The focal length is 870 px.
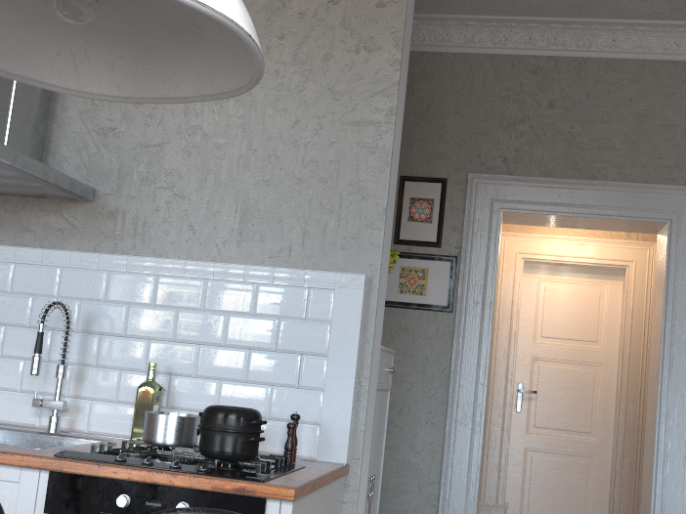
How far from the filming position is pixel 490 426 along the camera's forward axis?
6.58 meters

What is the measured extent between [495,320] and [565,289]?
0.63 metres

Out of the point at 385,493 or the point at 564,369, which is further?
the point at 564,369

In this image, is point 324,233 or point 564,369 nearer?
point 324,233

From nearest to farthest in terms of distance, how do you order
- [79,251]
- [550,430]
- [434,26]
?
[79,251], [434,26], [550,430]

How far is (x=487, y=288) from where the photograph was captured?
4948mm

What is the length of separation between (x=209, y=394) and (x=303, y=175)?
861 millimetres

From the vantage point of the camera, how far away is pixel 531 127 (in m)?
5.06

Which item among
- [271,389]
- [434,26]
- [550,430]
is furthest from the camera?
[550,430]

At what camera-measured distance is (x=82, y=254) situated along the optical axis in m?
3.26

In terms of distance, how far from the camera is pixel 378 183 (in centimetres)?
313

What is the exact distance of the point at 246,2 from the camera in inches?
132

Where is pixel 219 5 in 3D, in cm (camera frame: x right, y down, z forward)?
(-11, -22, 76)

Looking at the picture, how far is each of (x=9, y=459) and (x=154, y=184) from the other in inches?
48.7

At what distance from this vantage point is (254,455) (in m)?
2.46

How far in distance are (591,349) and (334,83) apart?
4223 millimetres

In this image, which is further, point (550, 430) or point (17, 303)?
point (550, 430)

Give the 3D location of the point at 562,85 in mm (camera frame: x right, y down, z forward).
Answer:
(1287, -1005, 5059)

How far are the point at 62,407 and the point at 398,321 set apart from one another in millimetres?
2363

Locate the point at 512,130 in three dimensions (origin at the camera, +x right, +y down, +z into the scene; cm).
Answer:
(100, -74, 508)

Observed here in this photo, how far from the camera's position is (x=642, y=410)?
20.9 ft

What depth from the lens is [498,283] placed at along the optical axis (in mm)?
6731

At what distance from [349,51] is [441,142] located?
2.00 meters
